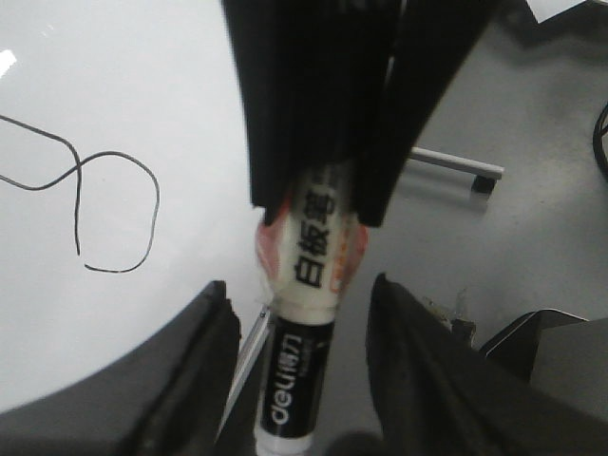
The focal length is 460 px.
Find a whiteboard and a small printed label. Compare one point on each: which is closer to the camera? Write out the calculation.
Whiteboard: at (131, 78), depth ≈ 35.2 cm
Small printed label: at (298, 346), depth ≈ 10.6 cm
Depths: 10.6 < 35.2
Closer: small printed label
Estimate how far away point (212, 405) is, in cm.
9.6
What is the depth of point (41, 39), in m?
0.32
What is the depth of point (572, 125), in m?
1.33
